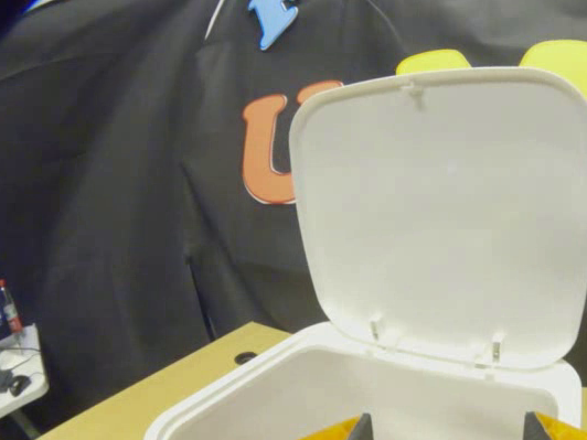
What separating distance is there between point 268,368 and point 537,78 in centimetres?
25.7

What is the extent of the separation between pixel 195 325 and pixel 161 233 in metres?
0.352

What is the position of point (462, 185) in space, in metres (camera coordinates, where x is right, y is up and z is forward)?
(0.089, 0.023, 0.172)

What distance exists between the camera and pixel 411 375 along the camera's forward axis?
0.651 ft

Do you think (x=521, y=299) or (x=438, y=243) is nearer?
(x=521, y=299)

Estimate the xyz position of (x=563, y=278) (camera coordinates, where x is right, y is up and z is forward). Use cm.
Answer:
(13.5, -3.2, 13.8)

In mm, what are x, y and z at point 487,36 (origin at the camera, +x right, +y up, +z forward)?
(272, 369, 459)

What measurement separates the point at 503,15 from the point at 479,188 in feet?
1.700

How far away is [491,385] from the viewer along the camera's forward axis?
158mm

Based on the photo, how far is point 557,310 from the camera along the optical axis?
5.57 inches

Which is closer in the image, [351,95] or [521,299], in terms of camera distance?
[521,299]

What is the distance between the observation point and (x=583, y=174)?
0.124 metres

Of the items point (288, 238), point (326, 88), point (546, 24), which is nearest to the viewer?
point (546, 24)

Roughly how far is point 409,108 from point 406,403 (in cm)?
22.0

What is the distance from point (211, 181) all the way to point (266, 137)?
0.262m

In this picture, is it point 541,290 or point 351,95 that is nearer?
point 541,290

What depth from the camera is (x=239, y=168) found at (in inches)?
36.78

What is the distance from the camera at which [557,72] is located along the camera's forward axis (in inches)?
14.90

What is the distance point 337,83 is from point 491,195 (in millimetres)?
618

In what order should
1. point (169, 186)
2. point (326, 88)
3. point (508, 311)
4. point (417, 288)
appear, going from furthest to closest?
point (169, 186) > point (326, 88) > point (417, 288) > point (508, 311)

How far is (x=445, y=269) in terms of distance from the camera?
19.0 centimetres

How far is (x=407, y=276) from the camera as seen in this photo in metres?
0.209

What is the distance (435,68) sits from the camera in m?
0.533
